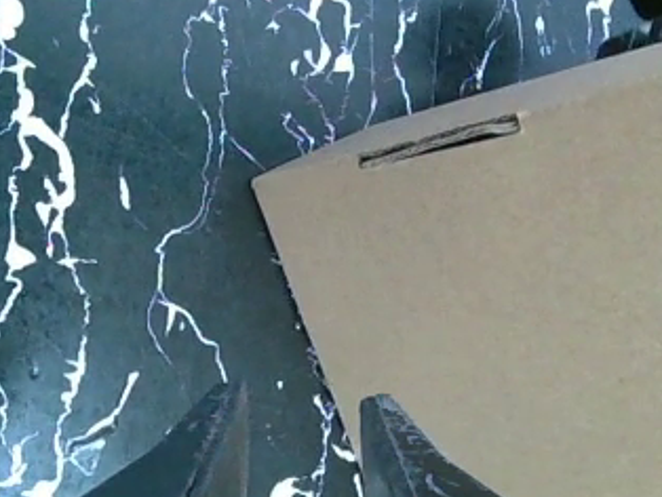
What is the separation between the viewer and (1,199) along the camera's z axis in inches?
9.21

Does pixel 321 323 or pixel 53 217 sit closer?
pixel 53 217

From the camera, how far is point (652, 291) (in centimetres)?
20.8

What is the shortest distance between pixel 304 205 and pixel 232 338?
5.1cm

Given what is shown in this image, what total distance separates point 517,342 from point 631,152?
0.232ft

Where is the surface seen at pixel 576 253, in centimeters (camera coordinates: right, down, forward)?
(6.5, 0.2, 21.8)

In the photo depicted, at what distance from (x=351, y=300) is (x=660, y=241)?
109mm

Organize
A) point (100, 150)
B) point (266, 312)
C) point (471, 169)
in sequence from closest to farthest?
point (471, 169)
point (100, 150)
point (266, 312)

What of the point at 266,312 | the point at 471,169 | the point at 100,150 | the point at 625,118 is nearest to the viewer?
the point at 625,118

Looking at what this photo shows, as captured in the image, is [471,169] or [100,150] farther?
[100,150]

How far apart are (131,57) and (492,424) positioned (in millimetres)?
164

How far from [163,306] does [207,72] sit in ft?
0.266

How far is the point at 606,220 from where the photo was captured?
208 millimetres

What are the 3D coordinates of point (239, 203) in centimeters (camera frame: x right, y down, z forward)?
(-3.2, -1.5, 28.5)

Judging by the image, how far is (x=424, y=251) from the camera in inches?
9.90

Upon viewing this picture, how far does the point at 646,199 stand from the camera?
19.8 cm

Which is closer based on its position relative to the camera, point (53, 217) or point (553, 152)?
point (553, 152)

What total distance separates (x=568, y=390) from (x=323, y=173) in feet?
0.327

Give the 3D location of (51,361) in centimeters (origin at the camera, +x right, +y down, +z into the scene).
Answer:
(-8.2, 3.3, 23.9)

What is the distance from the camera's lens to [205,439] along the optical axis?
11.3 cm

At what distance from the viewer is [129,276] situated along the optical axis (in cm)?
25.7

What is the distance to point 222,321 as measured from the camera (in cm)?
27.7

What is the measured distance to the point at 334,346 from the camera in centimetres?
29.2
